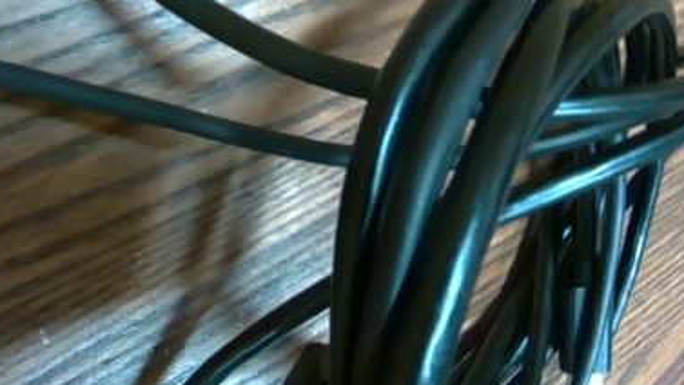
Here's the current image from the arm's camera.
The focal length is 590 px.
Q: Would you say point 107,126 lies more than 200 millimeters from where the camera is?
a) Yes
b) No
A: b
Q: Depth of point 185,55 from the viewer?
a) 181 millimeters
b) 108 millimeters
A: b
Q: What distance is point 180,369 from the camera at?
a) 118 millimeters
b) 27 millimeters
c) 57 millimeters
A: a
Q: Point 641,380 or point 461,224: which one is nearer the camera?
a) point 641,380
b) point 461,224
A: b
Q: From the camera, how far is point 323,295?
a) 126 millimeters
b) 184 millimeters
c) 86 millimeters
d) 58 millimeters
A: a
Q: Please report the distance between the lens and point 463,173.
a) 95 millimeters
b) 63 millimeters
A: b
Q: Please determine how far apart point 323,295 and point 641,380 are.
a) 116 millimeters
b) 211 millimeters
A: a
